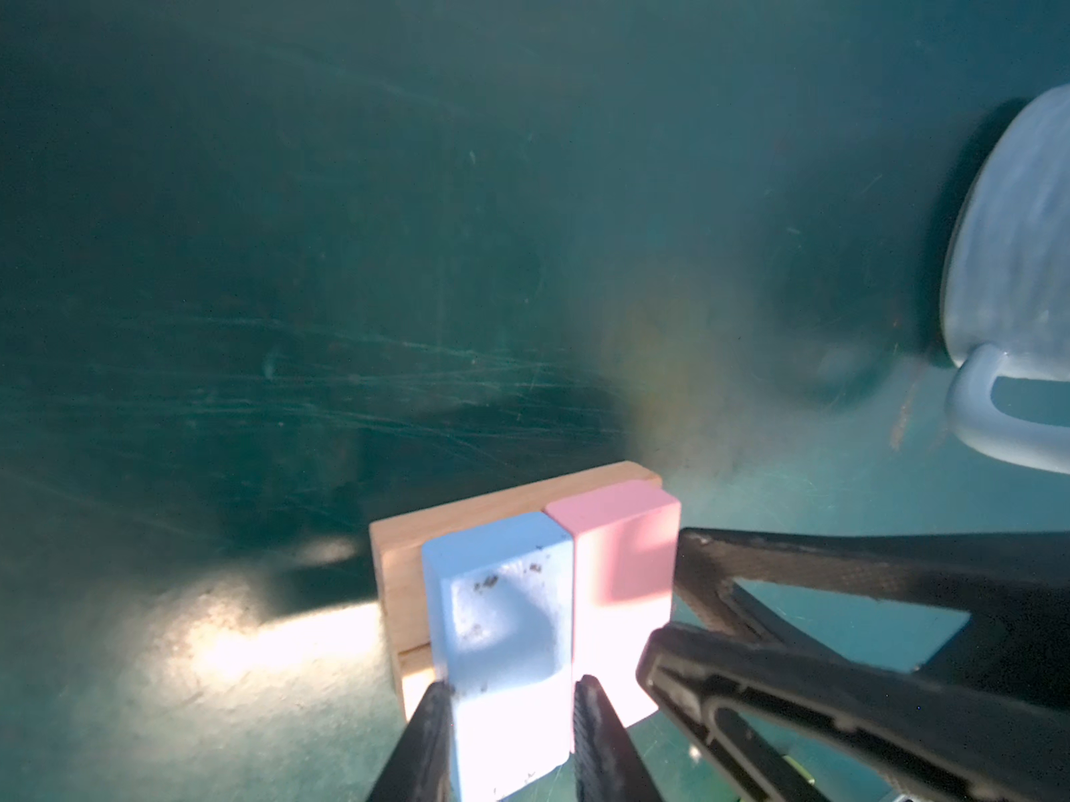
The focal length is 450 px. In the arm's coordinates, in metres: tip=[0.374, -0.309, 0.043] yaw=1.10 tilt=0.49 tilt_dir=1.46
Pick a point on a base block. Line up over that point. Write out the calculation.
Base block: pixel (404, 555)
Where the gripper would land: (503, 694)
Gap right in the image ~ -0.016 m
Gap up in the image ~ 0.027 m
Image right, in the arm's axes = (cos(yaw), sin(yaw)) = (cos(1.10), sin(1.10)) = (0.454, 0.891)
Image up, in the arm's axes = (-sin(yaw), cos(yaw)) = (-0.891, 0.454)
Move = gap right * image right + gap up * image up = -0.016 * (0.454, 0.891) + 0.027 * (-0.891, 0.454) = (-0.031, -0.002) m
Goal = tip + move = (0.374, -0.309) + (-0.031, -0.002) = (0.343, -0.311) m
Distance to move = sqrt((-0.031)**2 + (-0.002)**2) = 0.031 m
Lined up to begin with (within 0.02 m)? 0.031 >= 0.02, so no
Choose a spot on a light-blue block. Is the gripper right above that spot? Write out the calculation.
Light-blue block: pixel (495, 596)
Where the gripper would land: (503, 694)
Gap right in the image ~ -0.002 m
Gap up in the image ~ 0.023 m
Image right, in the arm's axes = (cos(yaw), sin(yaw)) = (cos(1.10), sin(1.10)) = (0.454, 0.891)
Image up, in the arm's axes = (-sin(yaw), cos(yaw)) = (-0.891, 0.454)
Move = gap right * image right + gap up * image up = -0.002 * (0.454, 0.891) + 0.023 * (-0.891, 0.454) = (-0.021, 0.009) m
Goal = tip + move = (0.374, -0.309) + (-0.021, 0.009) = (0.353, -0.300) m
Distance to move = sqrt((-0.021)**2 + 0.009**2) = 0.023 m
Lined up (within 0.02 m)? 0.023 >= 0.02, so no
